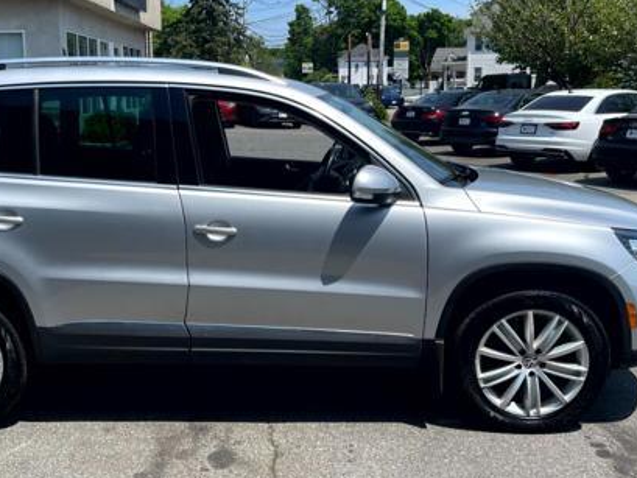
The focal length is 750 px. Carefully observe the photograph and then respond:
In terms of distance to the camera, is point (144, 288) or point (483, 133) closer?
point (144, 288)

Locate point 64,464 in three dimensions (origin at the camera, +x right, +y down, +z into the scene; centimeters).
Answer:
(-120, 107, 349)

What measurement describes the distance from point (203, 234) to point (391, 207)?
917 millimetres

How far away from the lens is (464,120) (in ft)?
55.9

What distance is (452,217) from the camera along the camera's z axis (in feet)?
12.0

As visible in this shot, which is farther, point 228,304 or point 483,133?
point 483,133

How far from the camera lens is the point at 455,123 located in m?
17.2

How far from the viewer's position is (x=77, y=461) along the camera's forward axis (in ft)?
11.6

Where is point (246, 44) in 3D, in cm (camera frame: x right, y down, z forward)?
(-370, -1005, 3808)

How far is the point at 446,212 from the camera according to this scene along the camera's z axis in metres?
3.67

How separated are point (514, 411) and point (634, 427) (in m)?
0.69

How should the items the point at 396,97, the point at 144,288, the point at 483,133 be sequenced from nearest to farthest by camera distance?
the point at 144,288, the point at 483,133, the point at 396,97

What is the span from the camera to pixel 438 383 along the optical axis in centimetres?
383

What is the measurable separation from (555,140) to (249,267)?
11491mm

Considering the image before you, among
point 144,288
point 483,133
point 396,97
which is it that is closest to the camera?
point 144,288

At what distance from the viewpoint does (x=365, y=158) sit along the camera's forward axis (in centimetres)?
374

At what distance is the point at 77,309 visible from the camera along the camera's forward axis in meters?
3.63

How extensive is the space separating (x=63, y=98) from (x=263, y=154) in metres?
1.21

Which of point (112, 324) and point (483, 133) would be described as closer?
point (112, 324)

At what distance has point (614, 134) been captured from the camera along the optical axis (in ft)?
40.6

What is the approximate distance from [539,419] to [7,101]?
3148 millimetres

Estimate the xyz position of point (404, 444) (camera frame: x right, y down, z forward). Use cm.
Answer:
(42, 102, 380)

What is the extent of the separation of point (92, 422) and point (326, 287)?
1.47m
